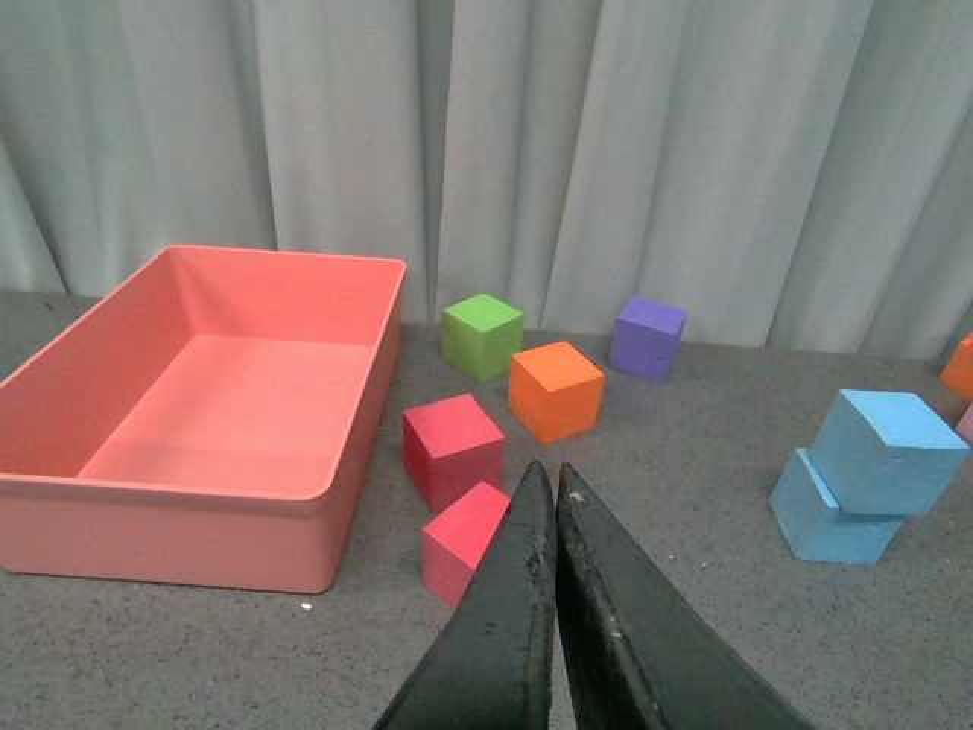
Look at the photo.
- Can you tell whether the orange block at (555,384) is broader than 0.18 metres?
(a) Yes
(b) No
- b
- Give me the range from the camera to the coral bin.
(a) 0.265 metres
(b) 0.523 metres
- b
